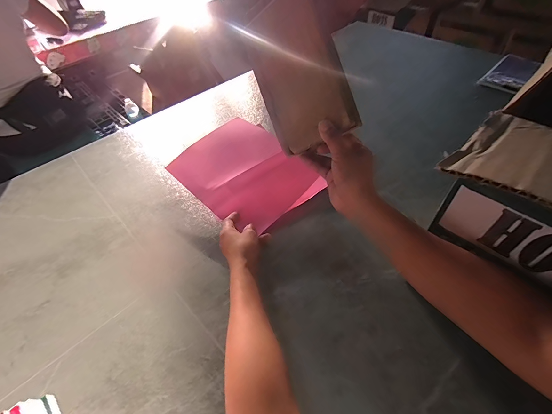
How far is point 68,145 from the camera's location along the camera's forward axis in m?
1.159

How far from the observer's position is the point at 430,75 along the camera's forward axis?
0.922m

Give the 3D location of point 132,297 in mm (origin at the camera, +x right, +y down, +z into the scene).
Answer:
(-238, 150, 467)

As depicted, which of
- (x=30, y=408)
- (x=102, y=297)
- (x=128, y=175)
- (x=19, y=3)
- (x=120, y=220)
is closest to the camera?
(x=30, y=408)

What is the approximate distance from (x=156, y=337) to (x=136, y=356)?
3.4 centimetres

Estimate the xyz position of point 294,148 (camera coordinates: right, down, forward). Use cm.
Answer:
(2.7, -8.4, 40.5)

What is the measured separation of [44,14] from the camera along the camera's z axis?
3.502 feet

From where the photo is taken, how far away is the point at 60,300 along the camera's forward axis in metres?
0.469

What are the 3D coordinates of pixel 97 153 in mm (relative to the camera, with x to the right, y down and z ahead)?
(-452, -135, 715)

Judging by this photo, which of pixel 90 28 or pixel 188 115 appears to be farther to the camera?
pixel 90 28

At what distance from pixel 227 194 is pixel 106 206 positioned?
271 millimetres

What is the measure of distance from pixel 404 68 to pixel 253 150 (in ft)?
2.345

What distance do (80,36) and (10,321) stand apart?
55.60 inches

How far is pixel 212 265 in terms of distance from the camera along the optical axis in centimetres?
49.0

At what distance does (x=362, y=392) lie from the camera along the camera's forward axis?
361 mm

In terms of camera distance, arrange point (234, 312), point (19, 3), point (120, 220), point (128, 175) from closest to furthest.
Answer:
point (234, 312) < point (120, 220) < point (128, 175) < point (19, 3)

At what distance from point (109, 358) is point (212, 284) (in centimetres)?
17.2

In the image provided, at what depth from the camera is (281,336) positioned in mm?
410

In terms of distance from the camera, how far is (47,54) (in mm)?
1279

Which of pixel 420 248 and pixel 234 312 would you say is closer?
pixel 420 248

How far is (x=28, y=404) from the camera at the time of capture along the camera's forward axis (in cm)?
24.6

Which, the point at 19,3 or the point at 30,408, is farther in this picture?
the point at 19,3

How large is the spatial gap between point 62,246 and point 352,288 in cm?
53.9
